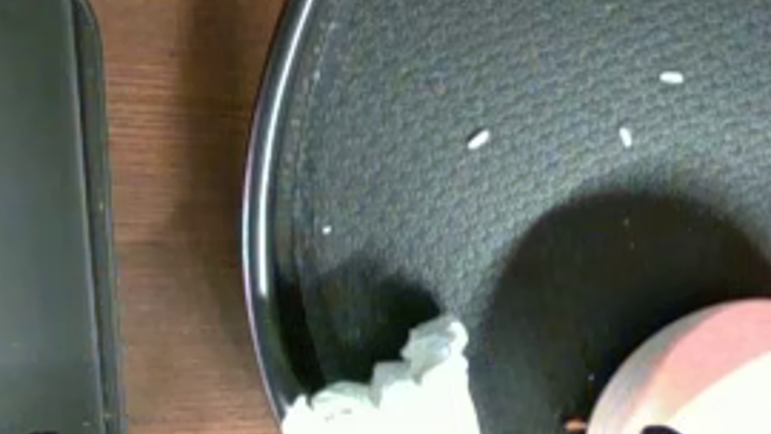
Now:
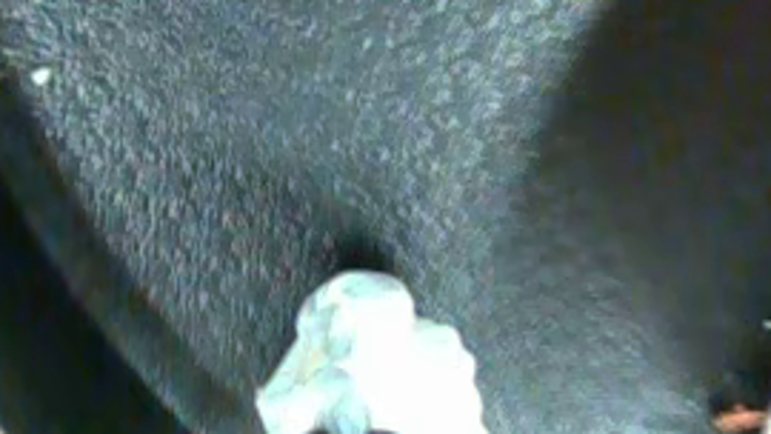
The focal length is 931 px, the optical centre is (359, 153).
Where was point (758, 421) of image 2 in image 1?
[583, 428]
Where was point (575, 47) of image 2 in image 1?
[521, 242]
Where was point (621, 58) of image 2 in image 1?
[537, 249]
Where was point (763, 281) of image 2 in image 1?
[587, 355]
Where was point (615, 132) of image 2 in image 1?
[532, 279]
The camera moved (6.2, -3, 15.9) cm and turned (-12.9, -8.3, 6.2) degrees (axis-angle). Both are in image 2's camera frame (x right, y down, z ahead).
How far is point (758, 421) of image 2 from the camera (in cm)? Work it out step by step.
In image 1: (583, 428)
Lens distortion: small
With the camera's turn undone = (583, 428) rotated by (12.9, 8.3, -6.2) degrees = (739, 186)
Disparity in y = 186 - 421 = -235 px
Pixels from centre = 186 - 153 = 33 px
Depth = (focal length · move down - pixels from centre · move ahead) / disparity = (931 · (-3) - 33 · 15.9) / (-235) = (-2793 - 524.7) / (-235) = -3317.7 / (-235) = 14.1 cm
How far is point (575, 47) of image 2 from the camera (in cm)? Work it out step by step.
In image 1: (521, 242)
Lens distortion: small
With the camera's turn undone = (521, 242) rotated by (12.9, 8.3, -6.2) degrees = (664, 4)
Disparity in x = 664 - 575 = 89 px
Pixels from centre = 664 - 359 = 305 px
Depth = (focal length · move right - pixels from centre · move ahead) / disparity = (931 · 6.2 - 305 · 15.9) / 89 = (5772.2 - 4849.5) / 89 = 922.7 / 89 = 10.4 cm
